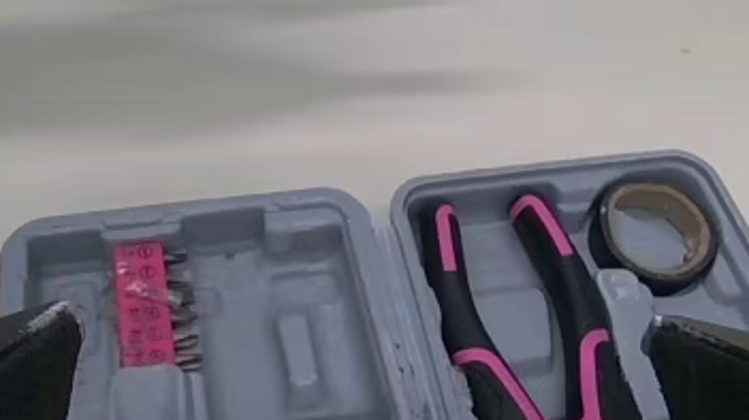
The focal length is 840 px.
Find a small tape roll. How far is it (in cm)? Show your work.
Pixel: (673, 205)
Edges: (594, 205), (710, 263)
Span in pixels = sqrt((710 - 594)**2 + (263 - 205)**2) = 130 px
True span ~ 4.2 cm
Depth = focal length * true span / span in pixels = 840 * 4.2 / 130 = 27.1 cm
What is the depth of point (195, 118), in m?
0.33
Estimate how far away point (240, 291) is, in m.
0.27
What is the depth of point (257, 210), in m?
0.28
